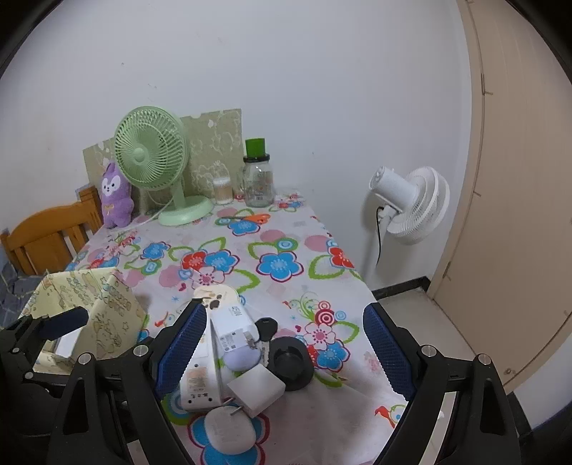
**Question:** the depth at the point at (x=210, y=129)? Answer in m.
**Answer:** About 0.578 m.

**Question:** Could you tell me how far apart the point at (x=380, y=139) and the point at (x=213, y=232) really are? Answer in m.
**Answer:** About 0.657 m.

**Question:** How far would I have to move to get from the point at (x=210, y=129) to the point at (x=378, y=145) in a straight line? Answer in m.
**Answer:** About 0.583 m.

**Question:** Tell me the distance from the viewpoint to the point at (x=154, y=102). Answer in m.
**Answer:** About 0.482 m.

